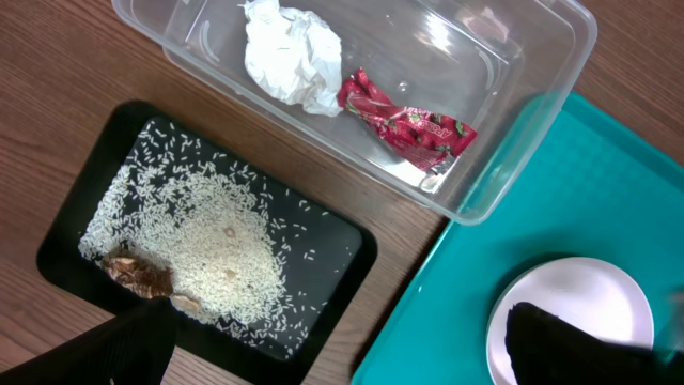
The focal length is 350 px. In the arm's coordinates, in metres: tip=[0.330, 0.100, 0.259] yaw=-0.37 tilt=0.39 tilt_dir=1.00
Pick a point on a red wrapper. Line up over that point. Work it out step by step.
Red wrapper: pixel (425, 135)
Where the gripper would land: (321, 206)
Gap right in the picture ≈ 0.091 m
Gap up in the picture ≈ 0.070 m
Picture right, in the arm's axes = (cos(yaw), sin(yaw)) = (cos(-0.37), sin(-0.37)) = (0.932, -0.362)
Picture up, in the arm's axes = (-sin(yaw), cos(yaw)) = (0.362, 0.932)
Move = gap right × picture right + gap up × picture up = 0.091 × (0.932, -0.362) + 0.070 × (0.362, 0.932) = (0.110, 0.032) m
New position = tip + move = (0.330, 0.100) + (0.110, 0.032) = (0.440, 0.132) m
Length of the move = √(0.110² + 0.032²) = 0.115 m
Lined up to begin with (within 0.02 m)? 0.115 ≥ 0.02, so no
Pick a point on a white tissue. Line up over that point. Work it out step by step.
White tissue: pixel (293, 54)
Where the gripper would land: (321, 206)
Gap right in the picture ≈ -0.026 m
Gap up in the picture ≈ 0.140 m
Picture right, in the arm's axes = (cos(yaw), sin(yaw)) = (cos(-0.37), sin(-0.37)) = (0.932, -0.362)
Picture up, in the arm's axes = (-sin(yaw), cos(yaw)) = (0.362, 0.932)
Move = gap right × picture right + gap up × picture up = -0.026 × (0.932, -0.362) + 0.140 × (0.362, 0.932) = (0.026, 0.140) m
New position = tip + move = (0.330, 0.100) + (0.026, 0.140) = (0.356, 0.240) m
Length of the move = √(0.026² + 0.140²) = 0.142 m
Lined up to begin with (within 0.02 m)? 0.142 ≥ 0.02, so no
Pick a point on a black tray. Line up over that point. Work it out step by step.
Black tray: pixel (328, 277)
Where the gripper would land: (321, 206)
Gap right in the picture ≈ 0.007 m
Gap up in the picture ≈ -0.074 m
Picture right, in the arm's axes = (cos(yaw), sin(yaw)) = (cos(-0.37), sin(-0.37)) = (0.932, -0.362)
Picture up, in the arm's axes = (-sin(yaw), cos(yaw)) = (0.362, 0.932)
Move = gap right × picture right + gap up × picture up = 0.007 × (0.932, -0.362) + (-0.074) × (0.362, 0.932) = (-0.020, -0.072) m
New position = tip + move = (0.330, 0.100) + (-0.020, -0.072) = (0.310, 0.028) m
Length of the move = √((-0.020)² + (-0.072)²) = 0.075 m
Lined up to begin with (within 0.02 m)? 0.075 ≥ 0.02, so no
